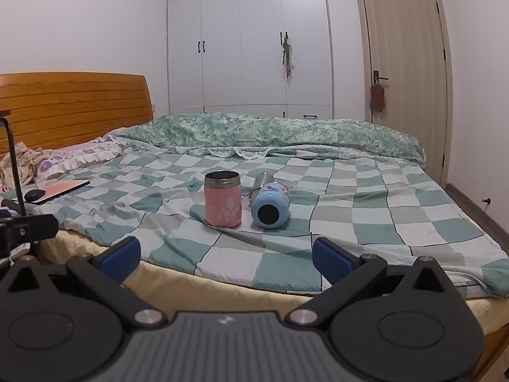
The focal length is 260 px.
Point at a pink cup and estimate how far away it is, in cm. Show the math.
Pixel: (223, 190)
Edge pixels: (222, 170), (222, 227)
Span in the image = 227 − 170 = 57 px
Actual span ≈ 12.6 cm
Depth = focal length × actual span ÷ span in the image = 260 × 12.6 ÷ 57 = 57.5 cm
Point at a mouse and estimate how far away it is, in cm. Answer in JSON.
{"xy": [32, 195], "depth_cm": 69.9}
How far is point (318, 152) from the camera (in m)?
1.156
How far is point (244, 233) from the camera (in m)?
0.515
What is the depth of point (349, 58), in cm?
200.5
